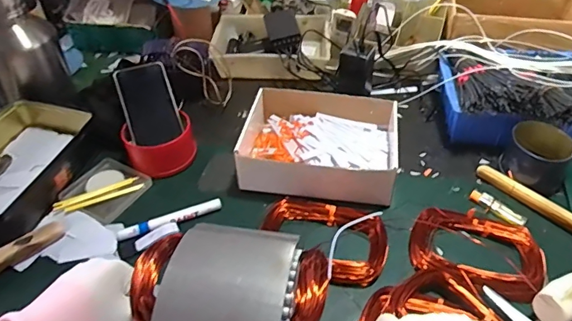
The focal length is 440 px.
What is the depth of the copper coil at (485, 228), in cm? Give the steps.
Edge pixels: (411, 230), (546, 274)
Real size ≈ 19.9 cm
Size in pixels = sqrt((546 - 411)^2 + (274 - 230)^2) = 142 px
Distance = focal length * real size / size in pixels = 440 * 19.9 / 142 = 61.7 cm
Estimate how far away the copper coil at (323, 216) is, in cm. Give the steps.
Edge pixels: (264, 217), (386, 259)
Real size ≈ 18.2 cm
Size in pixels = sqrt((386 - 264)^2 + (259 - 217)^2) = 129 px
Distance = focal length * real size / size in pixels = 440 * 18.2 / 129 = 62.1 cm
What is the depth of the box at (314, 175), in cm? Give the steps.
Edge pixels: (236, 140), (399, 159)
Real size ≈ 27.1 cm
Size in pixels = sqrt((399 - 236)^2 + (159 - 140)^2) = 164 px
Distance = focal length * real size / size in pixels = 440 * 27.1 / 164 = 72.7 cm
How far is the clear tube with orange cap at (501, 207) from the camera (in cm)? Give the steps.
Edge pixels: (471, 192), (524, 226)
Real size ≈ 9.7 cm
Size in pixels = sqrt((524 - 471)^2 + (226 - 192)^2) = 63 px
Distance = focal length * real size / size in pixels = 440 * 9.7 / 63 = 67.7 cm
